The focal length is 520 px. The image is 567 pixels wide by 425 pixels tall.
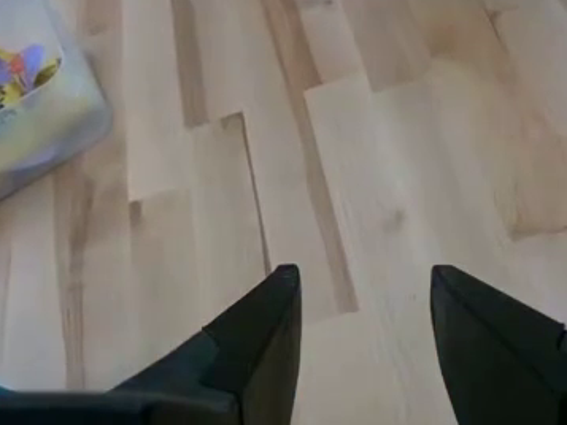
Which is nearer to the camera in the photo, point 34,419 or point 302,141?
point 34,419

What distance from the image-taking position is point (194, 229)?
325 mm

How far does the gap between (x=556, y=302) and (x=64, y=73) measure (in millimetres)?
314

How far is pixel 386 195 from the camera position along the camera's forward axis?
29.6 centimetres

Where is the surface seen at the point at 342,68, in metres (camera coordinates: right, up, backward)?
(0.040, 0.097, -0.344)

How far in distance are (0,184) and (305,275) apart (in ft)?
0.757

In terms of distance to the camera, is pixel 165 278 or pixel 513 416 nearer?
pixel 513 416

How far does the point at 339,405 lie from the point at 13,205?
27.0 cm

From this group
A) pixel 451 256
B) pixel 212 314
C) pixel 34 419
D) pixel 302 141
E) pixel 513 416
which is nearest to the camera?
pixel 34 419

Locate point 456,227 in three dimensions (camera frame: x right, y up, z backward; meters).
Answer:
(0.095, -0.008, -0.276)

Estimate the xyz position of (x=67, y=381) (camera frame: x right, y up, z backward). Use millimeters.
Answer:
(-124, -97, -308)

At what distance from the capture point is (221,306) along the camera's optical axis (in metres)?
0.298

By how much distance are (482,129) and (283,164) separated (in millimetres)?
122

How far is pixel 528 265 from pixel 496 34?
0.513ft

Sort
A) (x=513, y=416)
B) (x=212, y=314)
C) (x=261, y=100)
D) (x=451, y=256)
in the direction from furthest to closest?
1. (x=261, y=100)
2. (x=212, y=314)
3. (x=451, y=256)
4. (x=513, y=416)

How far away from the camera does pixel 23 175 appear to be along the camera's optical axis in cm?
37.3

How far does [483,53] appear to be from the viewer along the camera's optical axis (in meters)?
0.316

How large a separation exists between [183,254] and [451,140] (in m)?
0.176

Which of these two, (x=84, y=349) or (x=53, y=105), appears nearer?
(x=84, y=349)

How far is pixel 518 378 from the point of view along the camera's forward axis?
0.067 meters

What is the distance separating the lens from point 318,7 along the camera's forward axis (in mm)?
374

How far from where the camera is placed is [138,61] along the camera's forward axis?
0.404m

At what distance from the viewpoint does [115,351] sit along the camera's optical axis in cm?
30.6
